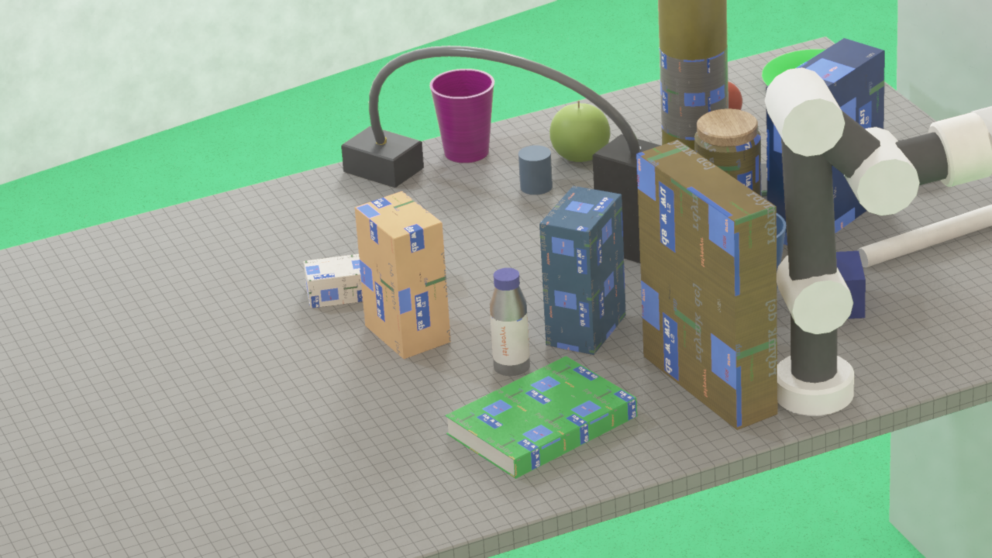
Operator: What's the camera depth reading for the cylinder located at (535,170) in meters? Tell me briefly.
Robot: Relative to the camera, the cylinder located at (535,170) sits at a depth of 3.80m.
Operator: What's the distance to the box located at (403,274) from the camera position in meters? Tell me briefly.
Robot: The depth of the box located at (403,274) is 3.44m.
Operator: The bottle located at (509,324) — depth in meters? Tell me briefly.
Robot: The bottle located at (509,324) appears at a camera distance of 3.42m.
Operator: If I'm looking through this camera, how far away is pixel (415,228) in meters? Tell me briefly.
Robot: The distance from the camera to pixel (415,228) is 3.43m.
